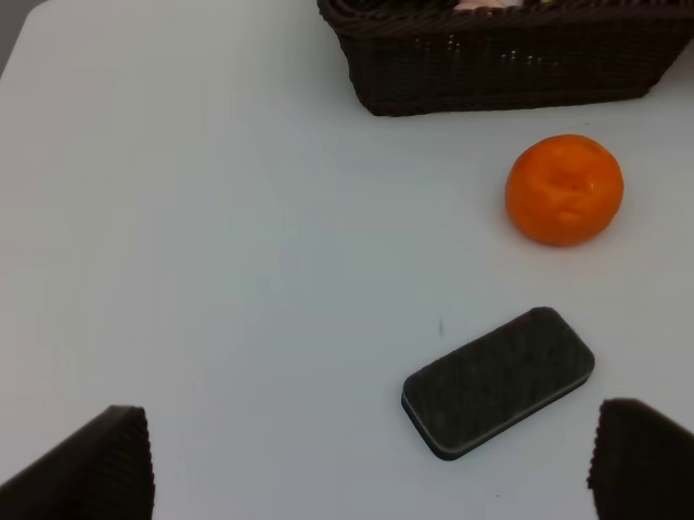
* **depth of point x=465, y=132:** 51.4 cm
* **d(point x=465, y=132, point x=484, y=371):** 21.2 cm
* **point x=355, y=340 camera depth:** 41.1 cm
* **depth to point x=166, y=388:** 39.3 cm
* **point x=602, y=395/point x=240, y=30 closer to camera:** point x=602, y=395
